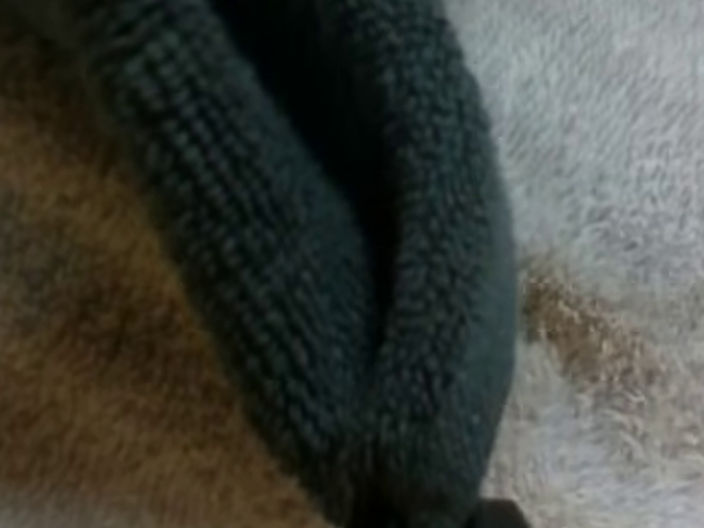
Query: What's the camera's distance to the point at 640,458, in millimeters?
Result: 204 millimetres.
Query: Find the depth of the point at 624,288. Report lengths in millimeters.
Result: 193 millimetres.
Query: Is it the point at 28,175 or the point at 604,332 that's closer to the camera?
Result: The point at 28,175.
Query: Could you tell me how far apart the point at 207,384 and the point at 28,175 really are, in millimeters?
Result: 48 millimetres.
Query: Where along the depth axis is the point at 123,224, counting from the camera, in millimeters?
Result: 160 millimetres.
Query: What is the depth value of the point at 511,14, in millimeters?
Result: 173 millimetres.
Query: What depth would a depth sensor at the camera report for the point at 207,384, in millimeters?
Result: 171 millimetres.
